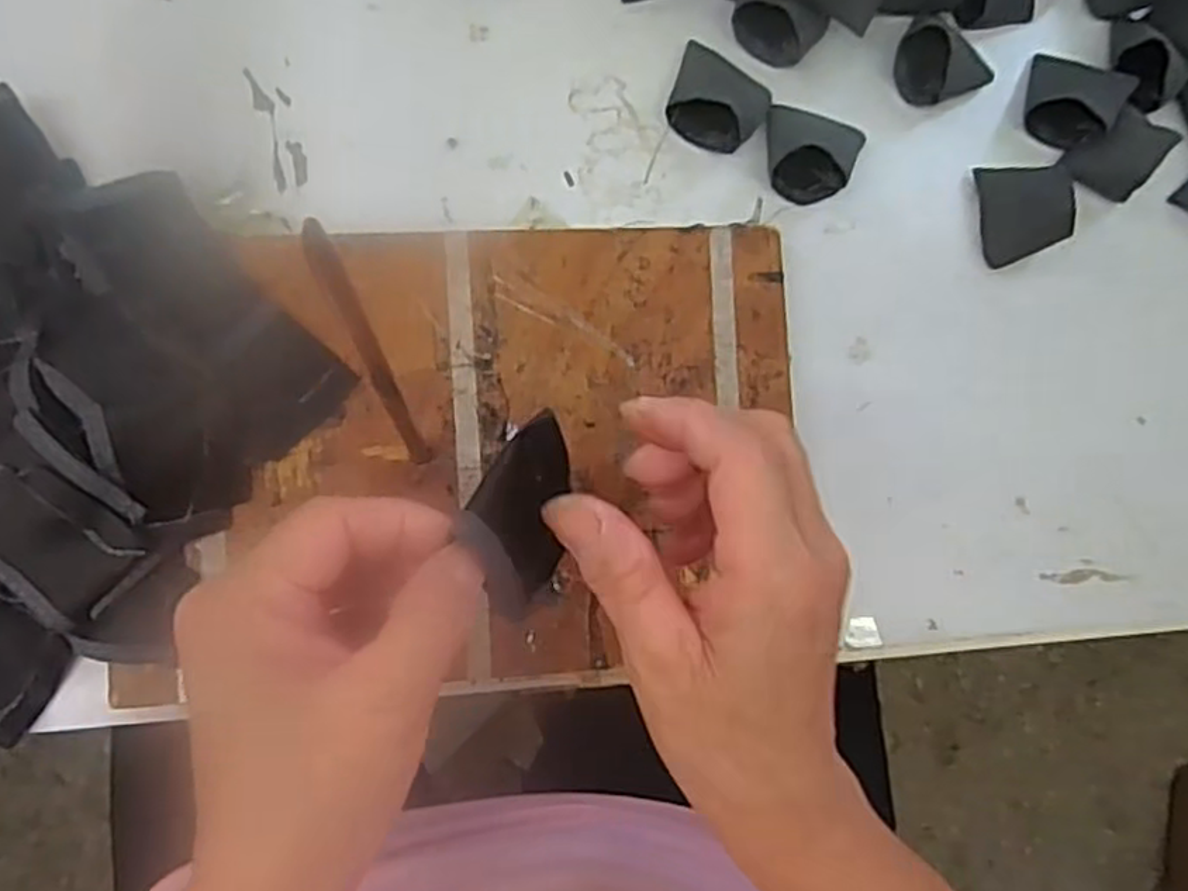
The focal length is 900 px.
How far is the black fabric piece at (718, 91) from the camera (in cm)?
37.0
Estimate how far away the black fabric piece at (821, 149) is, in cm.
37.4
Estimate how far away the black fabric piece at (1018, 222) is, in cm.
39.0
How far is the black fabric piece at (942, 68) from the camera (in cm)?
38.2
